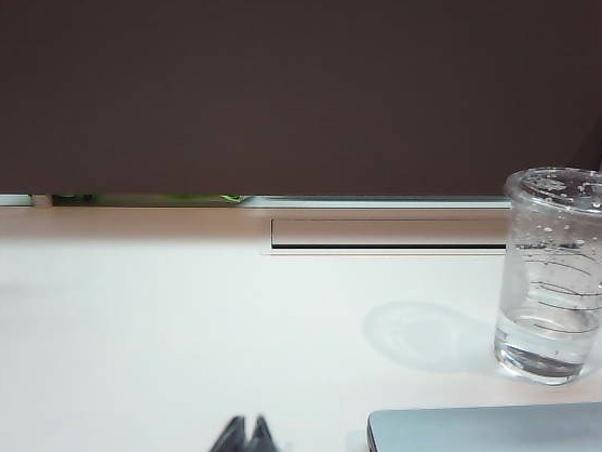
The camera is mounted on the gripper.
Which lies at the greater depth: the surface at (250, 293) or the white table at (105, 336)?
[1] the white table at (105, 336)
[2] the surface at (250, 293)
[2] the surface at (250, 293)
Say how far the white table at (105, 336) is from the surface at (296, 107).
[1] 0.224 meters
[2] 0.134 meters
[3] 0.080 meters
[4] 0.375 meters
[4] 0.375 meters
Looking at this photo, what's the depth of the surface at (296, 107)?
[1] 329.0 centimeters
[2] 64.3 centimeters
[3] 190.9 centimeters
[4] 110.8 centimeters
[2] 64.3 centimeters
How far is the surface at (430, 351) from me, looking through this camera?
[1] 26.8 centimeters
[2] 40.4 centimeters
[2] 40.4 centimeters
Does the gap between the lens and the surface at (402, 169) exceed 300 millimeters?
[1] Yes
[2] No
[1] Yes
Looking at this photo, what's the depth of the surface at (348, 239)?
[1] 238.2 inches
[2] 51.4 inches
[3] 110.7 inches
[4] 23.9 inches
[4] 23.9 inches
